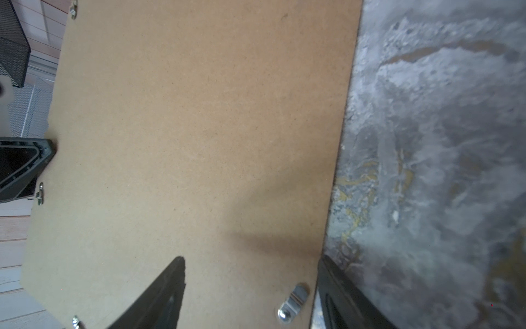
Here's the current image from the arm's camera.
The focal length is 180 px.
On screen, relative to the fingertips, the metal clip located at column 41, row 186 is higher.
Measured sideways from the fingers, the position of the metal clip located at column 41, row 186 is 30.4 cm to the left.
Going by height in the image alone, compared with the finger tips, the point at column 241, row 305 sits lower.
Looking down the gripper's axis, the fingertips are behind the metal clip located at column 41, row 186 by 16.6 cm.
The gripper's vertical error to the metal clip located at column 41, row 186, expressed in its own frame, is 6.5 cm down.
